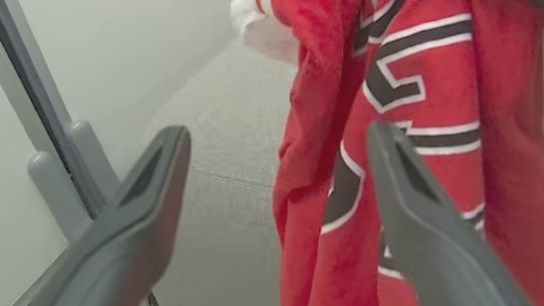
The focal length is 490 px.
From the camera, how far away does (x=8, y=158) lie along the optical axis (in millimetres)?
655

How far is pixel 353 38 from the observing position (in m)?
0.161

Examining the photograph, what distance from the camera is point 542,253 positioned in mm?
153

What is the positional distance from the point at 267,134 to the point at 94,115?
44.7 centimetres

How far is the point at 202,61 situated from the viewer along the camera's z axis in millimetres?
979

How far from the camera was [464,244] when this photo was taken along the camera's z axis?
0.072m

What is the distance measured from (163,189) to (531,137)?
0.112 meters

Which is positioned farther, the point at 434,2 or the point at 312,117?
the point at 312,117

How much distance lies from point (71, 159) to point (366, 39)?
2.263ft

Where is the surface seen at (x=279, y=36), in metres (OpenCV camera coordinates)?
(0.003, -0.043, 0.175)

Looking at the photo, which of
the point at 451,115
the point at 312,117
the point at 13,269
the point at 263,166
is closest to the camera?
the point at 451,115

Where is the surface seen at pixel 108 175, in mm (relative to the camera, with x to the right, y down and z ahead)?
(-267, 36, 810)

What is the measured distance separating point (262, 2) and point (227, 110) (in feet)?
1.001

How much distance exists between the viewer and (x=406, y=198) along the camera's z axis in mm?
82

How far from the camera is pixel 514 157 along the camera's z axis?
14.2 cm

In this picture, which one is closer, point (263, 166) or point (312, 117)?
point (312, 117)

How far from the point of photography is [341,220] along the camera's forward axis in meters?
0.160

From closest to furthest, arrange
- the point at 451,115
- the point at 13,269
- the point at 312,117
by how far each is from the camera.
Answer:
the point at 451,115, the point at 312,117, the point at 13,269

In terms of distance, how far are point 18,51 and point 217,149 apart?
37.9 cm

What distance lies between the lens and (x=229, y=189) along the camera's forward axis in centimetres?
41.5

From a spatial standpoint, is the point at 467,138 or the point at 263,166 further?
the point at 263,166

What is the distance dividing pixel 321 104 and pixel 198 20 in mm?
842

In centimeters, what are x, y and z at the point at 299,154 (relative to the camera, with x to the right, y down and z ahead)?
(1.0, 0.0, 17.5)
